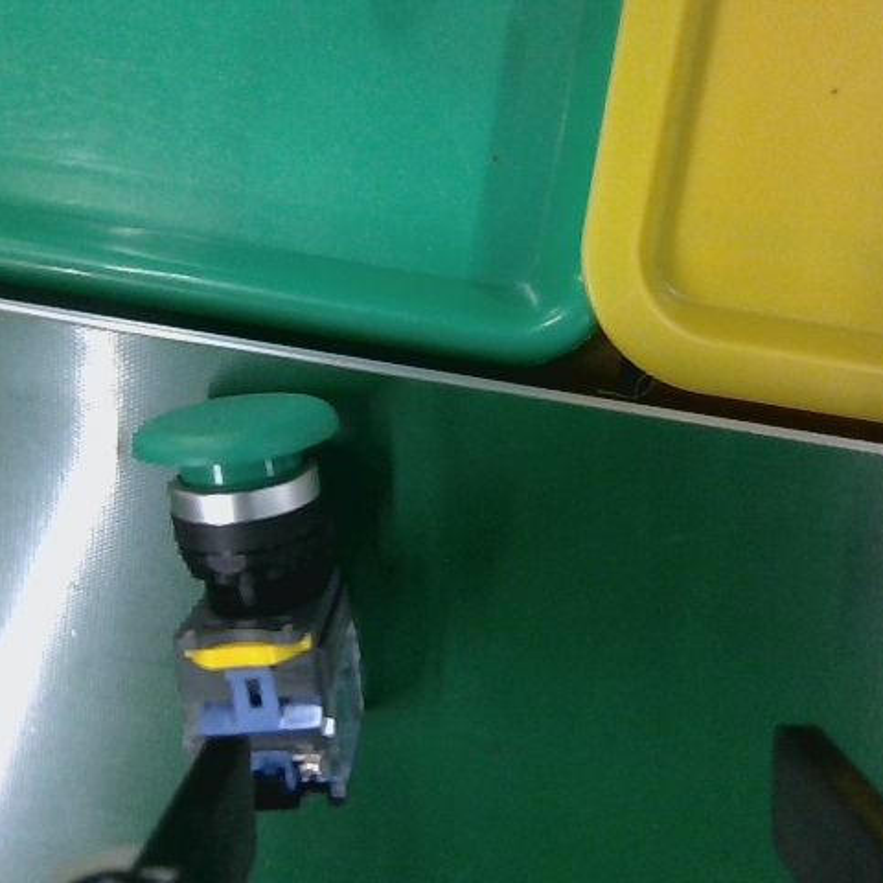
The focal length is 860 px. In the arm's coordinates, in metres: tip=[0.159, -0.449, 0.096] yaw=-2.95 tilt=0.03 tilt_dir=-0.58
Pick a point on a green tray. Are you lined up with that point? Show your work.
Green tray: pixel (352, 170)
Going straight down, the gripper lands at: (499, 685)
Error right in the picture ≈ -0.037 m
Error up in the picture ≈ 0.127 m
Picture right, in the arm's axes = (cos(yaw), sin(yaw)) = (cos(-2.95), sin(-2.95)) = (-0.982, -0.190)
Picture up, in the arm's axes = (-sin(yaw), cos(yaw)) = (0.190, -0.982)
Move = error right × picture right + error up × picture up = -0.037 × (-0.982, -0.190) + 0.127 × (0.190, -0.982) = (0.060, -0.118) m
New position = tip + move = (0.159, -0.449) + (0.060, -0.118) = (0.219, -0.567) m
Distance to move = √(0.060² + (-0.118)²) = 0.132 m
Lined up (within 0.02 m)? 0.132 ≥ 0.02, so no
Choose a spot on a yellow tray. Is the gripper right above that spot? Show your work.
Yellow tray: pixel (804, 240)
Going straight down, the gripper lands at: (499, 685)
Error right in the picture ≈ 0.090 m
Error up in the picture ≈ 0.105 m
Picture right, in the arm's axes = (cos(yaw), sin(yaw)) = (cos(-2.95), sin(-2.95)) = (-0.982, -0.190)
Picture up, in the arm's axes = (-sin(yaw), cos(yaw)) = (0.190, -0.982)
Move = error right × picture right + error up × picture up = 0.090 × (-0.982, -0.190) + 0.105 × (0.190, -0.982) = (-0.068, -0.120) m
New position = tip + move = (0.159, -0.449) + (-0.068, -0.120) = (0.091, -0.569) m
Distance to move = √((-0.068)² + (-0.120)²) = 0.138 m
Lined up (within 0.02 m)? 0.138 ≥ 0.02, so no
